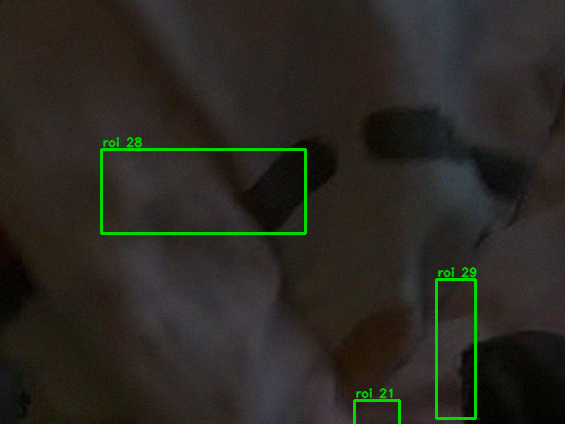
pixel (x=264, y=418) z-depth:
6.7 inches
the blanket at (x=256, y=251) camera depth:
7.0 inches
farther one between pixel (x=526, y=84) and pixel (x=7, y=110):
Pixel (x=526, y=84)
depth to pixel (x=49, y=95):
6.9 inches
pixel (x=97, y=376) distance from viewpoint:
7.6 inches
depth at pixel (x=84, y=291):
6.8 inches
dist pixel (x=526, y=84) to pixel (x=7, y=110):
4.5 inches
